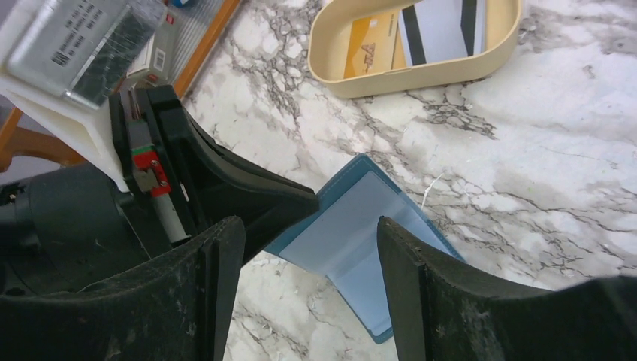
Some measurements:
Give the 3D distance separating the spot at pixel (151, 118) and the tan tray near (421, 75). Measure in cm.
About 23.2 centimeters apart.
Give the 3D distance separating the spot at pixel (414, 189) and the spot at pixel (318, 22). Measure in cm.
About 20.1 centimeters apart.
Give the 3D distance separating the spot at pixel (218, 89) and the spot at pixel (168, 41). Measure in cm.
About 13.1 centimeters apart.
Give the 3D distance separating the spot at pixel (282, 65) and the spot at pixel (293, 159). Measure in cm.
About 12.9 centimeters apart.
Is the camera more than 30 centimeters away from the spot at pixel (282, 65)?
Yep.
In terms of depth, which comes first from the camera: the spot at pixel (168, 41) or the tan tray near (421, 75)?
The tan tray near (421, 75) is closer.
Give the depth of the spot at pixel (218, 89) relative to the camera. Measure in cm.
Approximately 46.1 centimeters.
